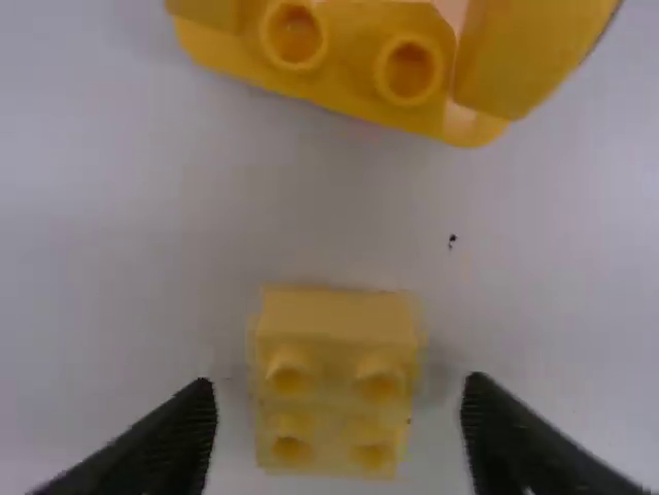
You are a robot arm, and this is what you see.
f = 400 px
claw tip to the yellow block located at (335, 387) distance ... 19 mm
